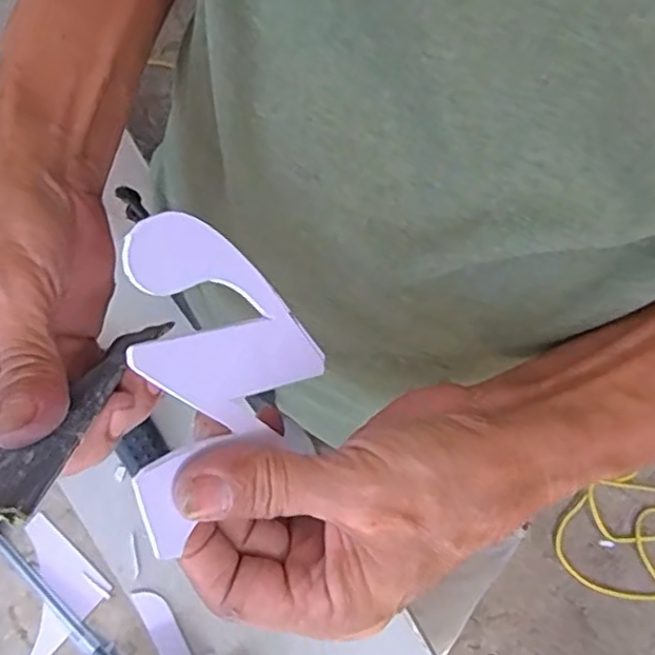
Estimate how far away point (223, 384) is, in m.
0.240
